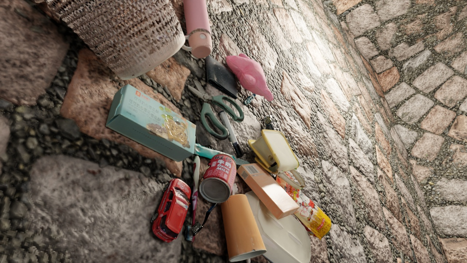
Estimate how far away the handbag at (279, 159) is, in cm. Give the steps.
Edges: (263, 129), (297, 189)
Physical span ≈ 18.7 cm
Span in pixels = sqrt((297 - 263)^2 + (189 - 129)^2) = 69 px
Focal length ≈ 330 px
Distance from the camera = focal length * physical span / span in pixels = 330 * 18.7 / 69 = 89.4 cm
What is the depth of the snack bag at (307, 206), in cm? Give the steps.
Edges: (275, 177), (327, 233)
Physical span ≈ 21.2 cm
Span in pixels = sqrt((327 - 275)^2 + (233 - 177)^2) = 76 px
Distance from the camera = focal length * physical span / span in pixels = 330 * 21.2 / 76 = 92.1 cm
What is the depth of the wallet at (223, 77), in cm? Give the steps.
Edges: (206, 56), (236, 98)
Physical span ≈ 14.6 cm
Span in pixels = sqrt((236 - 206)^2 + (98 - 56)^2) = 52 px
Distance from the camera = focal length * physical span / span in pixels = 330 * 14.6 / 52 = 92.7 cm
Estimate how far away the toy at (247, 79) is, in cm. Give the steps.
Edges: (237, 55), (269, 101)
Physical span ≈ 17.0 cm
Span in pixels = sqrt((269 - 237)^2 + (101 - 55)^2) = 56 px
Distance from the camera = focal length * physical span / span in pixels = 330 * 17.0 / 56 = 100.2 cm
